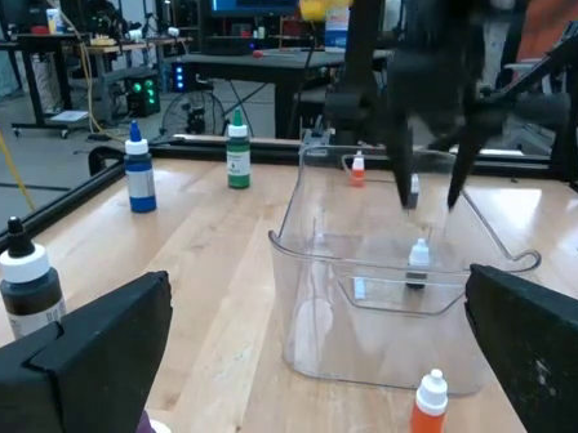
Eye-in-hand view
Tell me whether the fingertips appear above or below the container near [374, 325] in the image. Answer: Above
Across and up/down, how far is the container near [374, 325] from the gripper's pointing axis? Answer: Right: 55 mm, then down: 115 mm
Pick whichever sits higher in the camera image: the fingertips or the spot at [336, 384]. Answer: The fingertips
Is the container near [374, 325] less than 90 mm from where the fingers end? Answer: No
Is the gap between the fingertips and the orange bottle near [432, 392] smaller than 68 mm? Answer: No
